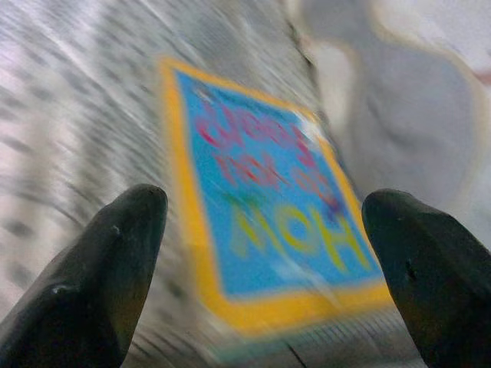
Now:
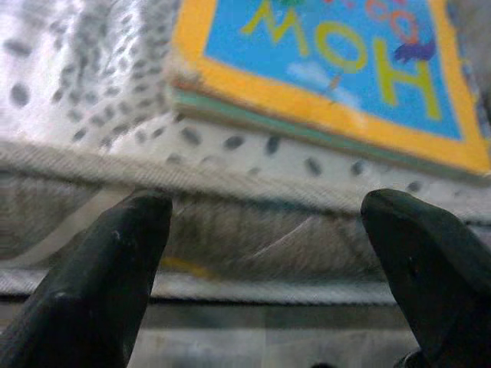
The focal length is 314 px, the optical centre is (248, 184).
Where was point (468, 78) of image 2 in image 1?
hidden
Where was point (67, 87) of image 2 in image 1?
hidden
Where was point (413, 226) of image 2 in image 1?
on the gripper
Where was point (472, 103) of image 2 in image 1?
hidden
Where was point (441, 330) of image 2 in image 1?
on the gripper
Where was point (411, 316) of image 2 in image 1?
on the gripper
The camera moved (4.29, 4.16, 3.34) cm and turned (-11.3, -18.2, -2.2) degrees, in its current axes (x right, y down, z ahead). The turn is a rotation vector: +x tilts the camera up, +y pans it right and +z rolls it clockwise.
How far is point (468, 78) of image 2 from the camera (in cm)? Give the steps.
In image 1: hidden, so can't triangulate
Estimated depth ≈ 16.9 cm
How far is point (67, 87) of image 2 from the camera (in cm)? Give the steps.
In image 1: hidden, so can't triangulate
Estimated depth ≈ 11.0 cm
